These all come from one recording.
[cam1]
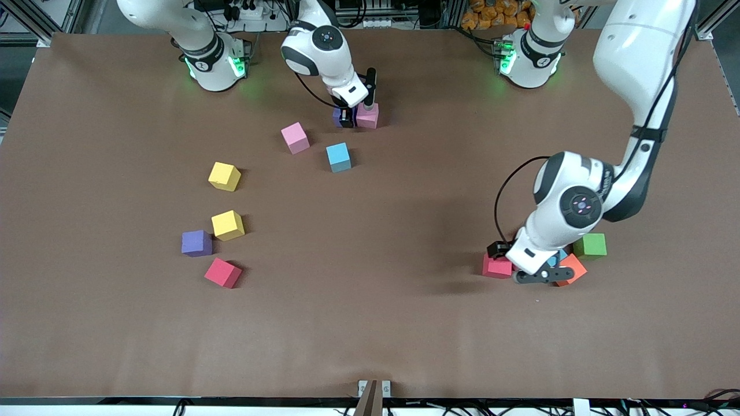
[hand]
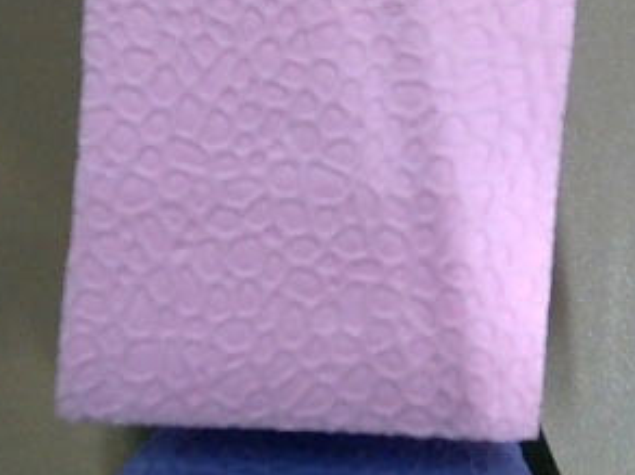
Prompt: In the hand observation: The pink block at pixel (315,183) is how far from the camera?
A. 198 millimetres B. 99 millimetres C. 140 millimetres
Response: B. 99 millimetres

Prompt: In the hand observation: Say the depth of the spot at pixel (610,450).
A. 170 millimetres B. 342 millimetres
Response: A. 170 millimetres

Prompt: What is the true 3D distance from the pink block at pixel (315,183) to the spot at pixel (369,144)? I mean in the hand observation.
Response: 8 millimetres

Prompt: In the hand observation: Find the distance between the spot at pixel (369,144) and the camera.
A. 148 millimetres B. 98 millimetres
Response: B. 98 millimetres

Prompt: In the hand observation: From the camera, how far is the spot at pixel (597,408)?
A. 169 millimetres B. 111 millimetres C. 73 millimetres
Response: A. 169 millimetres

